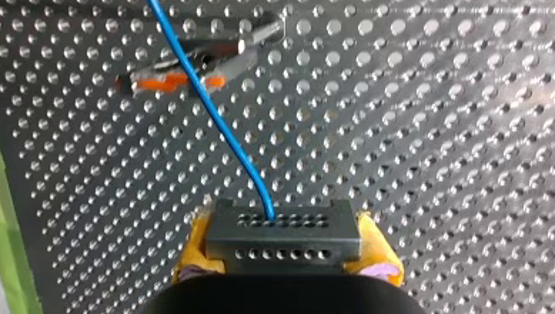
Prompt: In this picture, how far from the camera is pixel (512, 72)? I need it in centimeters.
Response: About 27.0 centimeters.

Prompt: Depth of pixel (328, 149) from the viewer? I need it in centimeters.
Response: Roughly 31.6 centimeters from the viewpoint.

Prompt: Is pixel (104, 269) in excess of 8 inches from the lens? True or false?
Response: true

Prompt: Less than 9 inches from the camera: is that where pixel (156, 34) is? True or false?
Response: false

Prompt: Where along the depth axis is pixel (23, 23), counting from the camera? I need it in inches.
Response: 12.9 inches, roughly.

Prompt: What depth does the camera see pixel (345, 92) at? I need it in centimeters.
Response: I'd estimate 29.6 centimeters.

